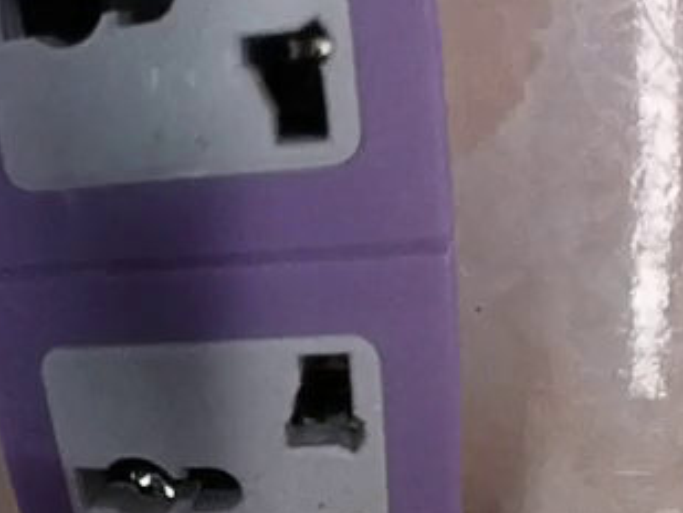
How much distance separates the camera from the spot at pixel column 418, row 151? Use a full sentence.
From the viewpoint of this photo, the spot at pixel column 418, row 151 is 6.6 centimeters away.
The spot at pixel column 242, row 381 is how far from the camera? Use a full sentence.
The spot at pixel column 242, row 381 lies at roughly 7.2 centimeters from the camera.
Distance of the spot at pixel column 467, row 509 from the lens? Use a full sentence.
The depth of the spot at pixel column 467, row 509 is 11.1 centimeters.
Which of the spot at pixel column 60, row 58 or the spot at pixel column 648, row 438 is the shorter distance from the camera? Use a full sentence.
Checking the spot at pixel column 60, row 58 against the spot at pixel column 648, row 438, the one with less depth is the spot at pixel column 60, row 58.
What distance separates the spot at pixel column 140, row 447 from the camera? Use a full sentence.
The distance between the lens and the spot at pixel column 140, row 447 is 7.4 centimeters.
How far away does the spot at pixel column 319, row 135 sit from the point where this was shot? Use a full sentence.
From the viewpoint of this photo, the spot at pixel column 319, row 135 is 6.5 centimeters away.
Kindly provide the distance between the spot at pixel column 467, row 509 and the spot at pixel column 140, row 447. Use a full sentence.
The real-world distance between the spot at pixel column 467, row 509 and the spot at pixel column 140, row 447 is approximately 5.6 centimeters.
